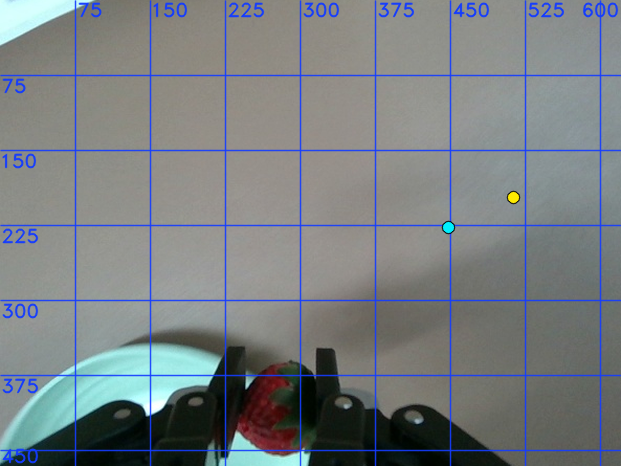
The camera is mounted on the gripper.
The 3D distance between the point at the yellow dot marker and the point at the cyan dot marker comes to 1.7 in.
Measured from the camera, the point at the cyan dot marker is 9.4 in away.
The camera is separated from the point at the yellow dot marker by 9.4 in.
